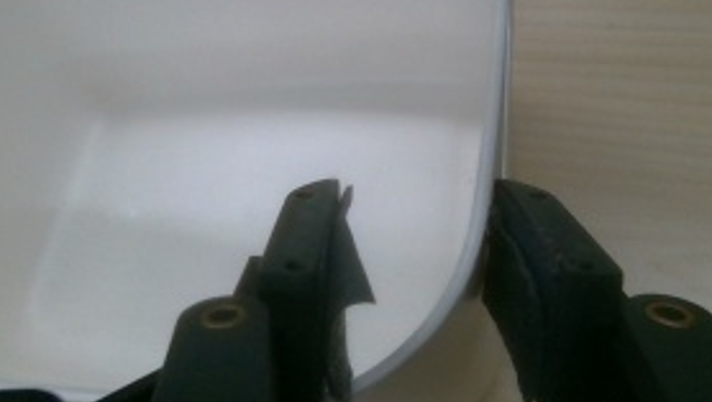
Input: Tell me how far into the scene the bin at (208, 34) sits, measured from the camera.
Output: The depth is 0.278 m.
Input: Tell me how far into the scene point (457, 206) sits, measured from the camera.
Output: The depth is 0.244 m.
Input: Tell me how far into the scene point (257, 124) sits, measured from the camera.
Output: The depth is 0.293 m.
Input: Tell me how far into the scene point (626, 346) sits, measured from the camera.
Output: The depth is 0.066 m.
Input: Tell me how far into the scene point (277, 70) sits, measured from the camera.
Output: The depth is 0.288 m.
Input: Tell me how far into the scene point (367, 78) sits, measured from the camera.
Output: The depth is 0.278 m.
